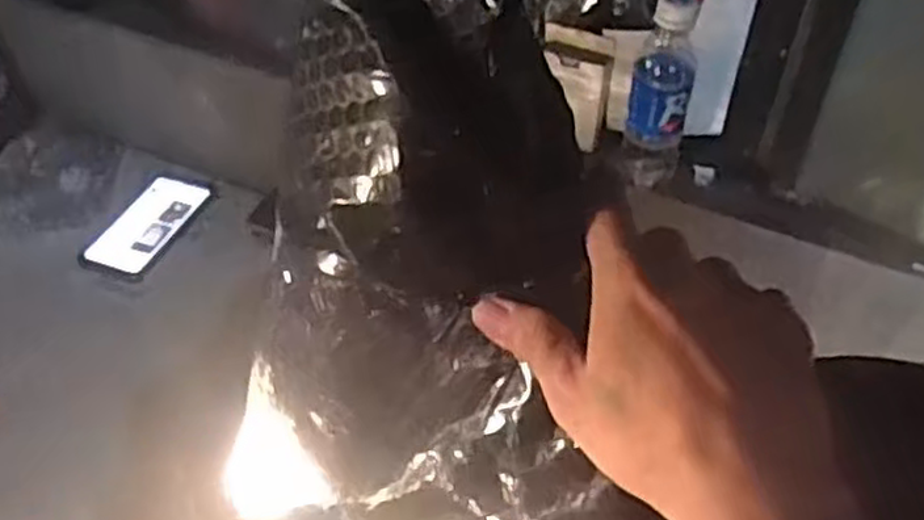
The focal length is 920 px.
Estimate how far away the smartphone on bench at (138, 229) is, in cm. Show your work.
Edges: (104, 271), (194, 182)
Physical size ≈ 13.8 cm
Apparent size = √((194 − 104)² + (271 − 182)²) = 127 px
Depth = focal length × physical size ÷ apparent size = 920 × 13.8 ÷ 127 = 100.0 cm
